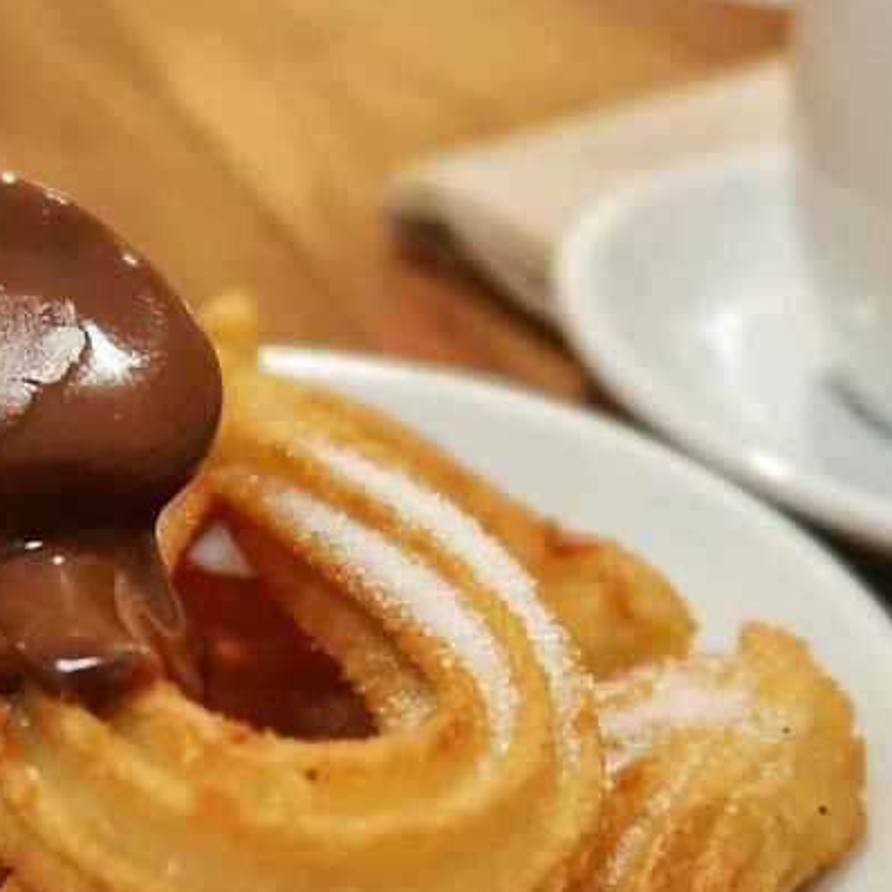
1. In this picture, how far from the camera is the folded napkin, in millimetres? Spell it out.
Four hundred thirty-seven millimetres.
